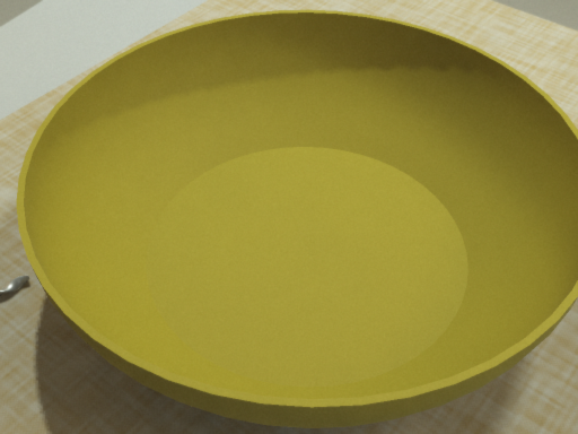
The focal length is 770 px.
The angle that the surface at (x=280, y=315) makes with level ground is 0 deg.
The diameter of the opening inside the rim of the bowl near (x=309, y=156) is 233 millimeters.
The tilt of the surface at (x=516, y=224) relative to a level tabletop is 43 deg.
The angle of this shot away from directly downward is 45 deg.
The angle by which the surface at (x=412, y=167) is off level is 35 deg.
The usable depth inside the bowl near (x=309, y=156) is 57 millimeters.
